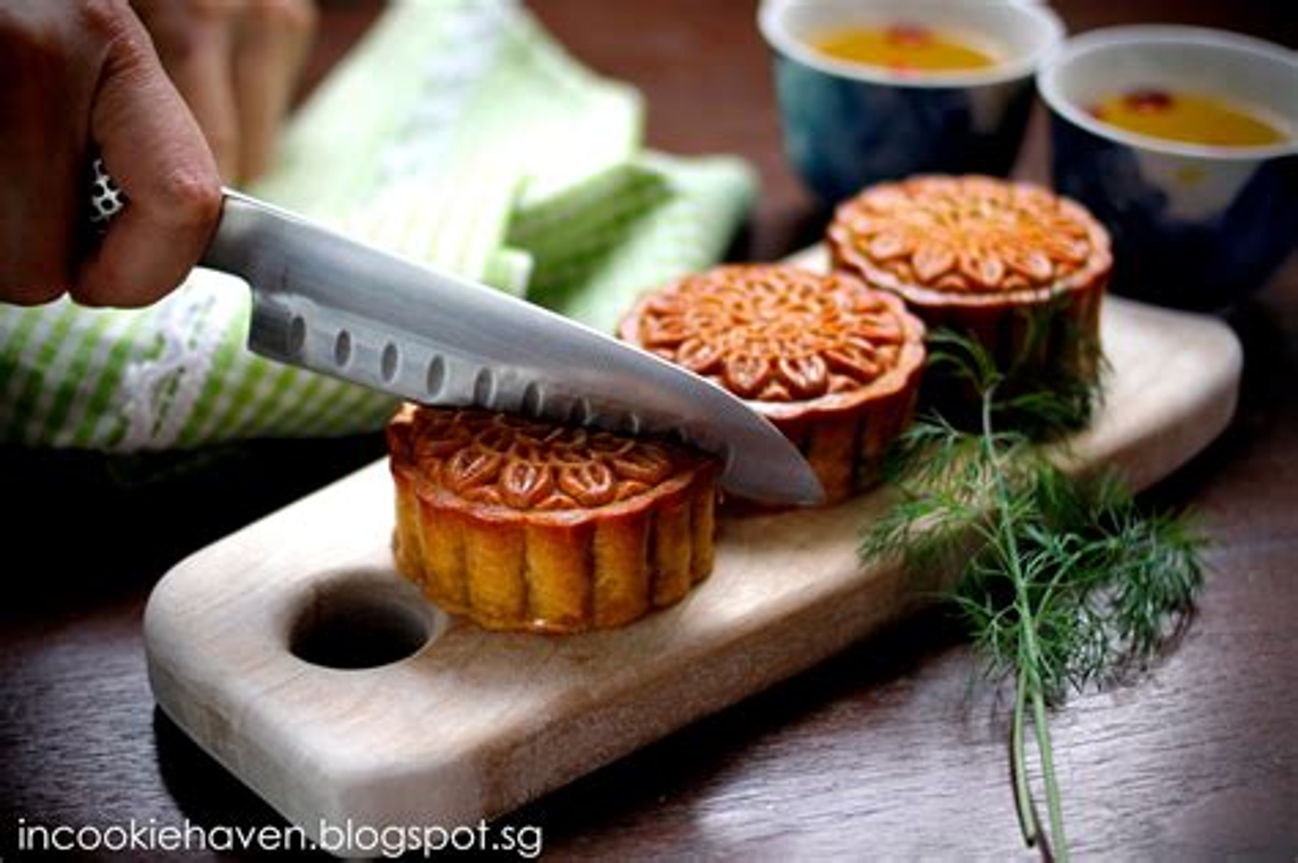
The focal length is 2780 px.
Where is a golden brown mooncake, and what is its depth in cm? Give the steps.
Location: (546, 519)
Edge pixels: (398, 494), (710, 546)
Span in the image = √((710 − 398)² + (546 − 494)²) = 316 px
Physical span ≈ 7.5 cm
Depth = focal length × physical span ÷ span in the image = 2780 × 7.5 ÷ 316 = 66.0 cm
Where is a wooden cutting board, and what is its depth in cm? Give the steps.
Location: (573, 686)
Edge pixels: (187, 727), (1230, 415)
Span in the image = √((1230 − 187)² + (727 − 415)²) = 1089 px
Physical span ≈ 25.9 cm
Depth = focal length × physical span ÷ span in the image = 2780 × 25.9 ÷ 1089 = 66.1 cm
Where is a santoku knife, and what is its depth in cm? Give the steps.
Location: (475, 343)
Edge pixels: (97, 206), (820, 486)
Span in the image = √((820 − 97)² + (486 − 206)²) = 775 px
Physical span ≈ 18.1 cm
Depth = focal length × physical span ÷ span in the image = 2780 × 18.1 ÷ 775 = 64.9 cm
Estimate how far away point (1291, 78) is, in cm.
83.3
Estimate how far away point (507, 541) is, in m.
0.649
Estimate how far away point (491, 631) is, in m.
0.664
